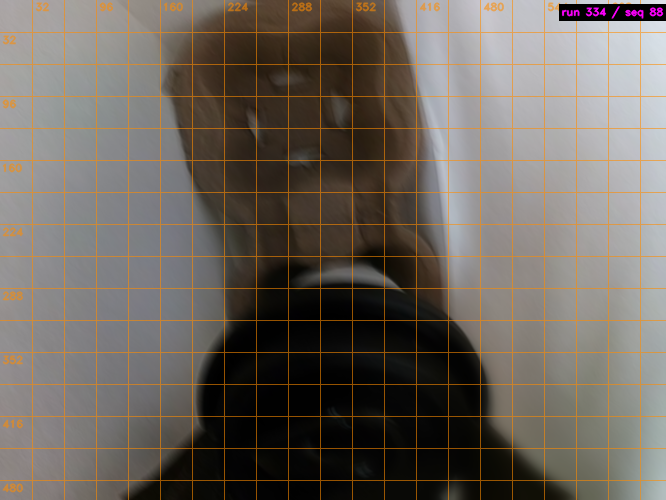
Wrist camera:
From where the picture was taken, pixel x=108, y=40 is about 14.6 cm away.
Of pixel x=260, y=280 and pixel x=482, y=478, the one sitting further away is pixel x=260, y=280.
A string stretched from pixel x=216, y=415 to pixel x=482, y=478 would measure 6.9 cm.
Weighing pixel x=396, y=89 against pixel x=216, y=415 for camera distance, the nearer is pixel x=216, y=415.
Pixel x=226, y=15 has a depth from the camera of 15.7 cm.
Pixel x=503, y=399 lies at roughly 23.9 cm from the camera.
